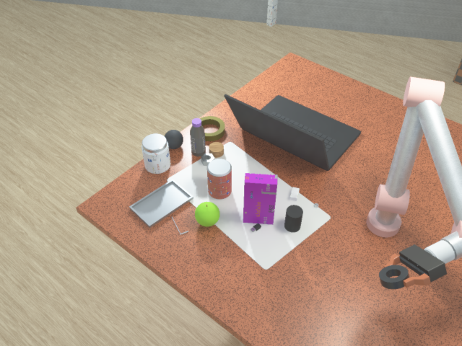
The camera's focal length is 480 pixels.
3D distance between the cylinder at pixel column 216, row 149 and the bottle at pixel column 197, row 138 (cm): 8
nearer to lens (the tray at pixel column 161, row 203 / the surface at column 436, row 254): surface at column 436, row 254
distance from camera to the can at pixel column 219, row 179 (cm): 141
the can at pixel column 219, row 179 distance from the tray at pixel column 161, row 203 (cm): 20
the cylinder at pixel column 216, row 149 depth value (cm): 160
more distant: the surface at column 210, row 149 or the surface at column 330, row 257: surface at column 210, row 149
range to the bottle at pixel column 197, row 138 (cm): 155
